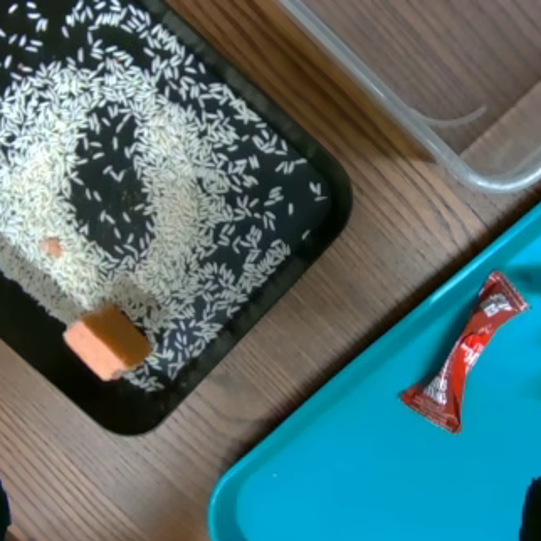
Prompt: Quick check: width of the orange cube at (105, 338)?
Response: approx. 3.7 cm

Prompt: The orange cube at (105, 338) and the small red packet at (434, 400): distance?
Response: approx. 17.8 cm

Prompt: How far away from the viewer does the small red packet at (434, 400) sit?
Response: approx. 29.1 cm

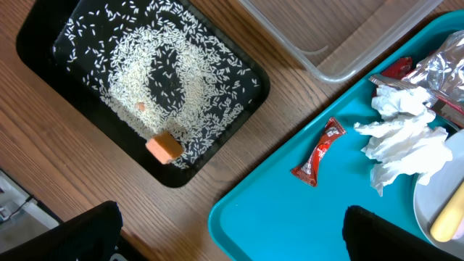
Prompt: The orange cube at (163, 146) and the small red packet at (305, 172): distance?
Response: approx. 17.8 cm

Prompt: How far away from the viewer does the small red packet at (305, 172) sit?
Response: approx. 29.1 cm

